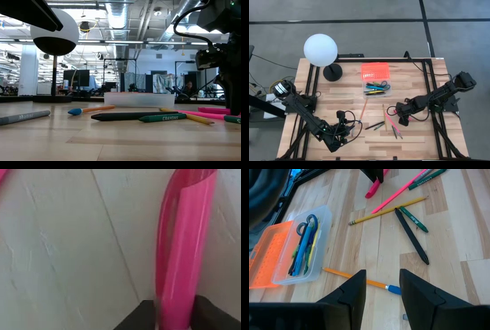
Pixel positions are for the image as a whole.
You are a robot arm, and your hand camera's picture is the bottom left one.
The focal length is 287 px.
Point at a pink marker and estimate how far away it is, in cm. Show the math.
Location: (180, 266)
Opposite edges: (155, 277), (197, 284)
Span in the image = √((197 − 155)² + (284 − 277)²) = 43 px
True span ≈ 1.4 cm
Distance = focal length × true span / span in the image = 287 × 1.4 / 43 = 9.3 cm
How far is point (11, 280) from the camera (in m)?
0.10
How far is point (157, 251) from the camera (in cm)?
9.6
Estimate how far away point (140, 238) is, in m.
0.10
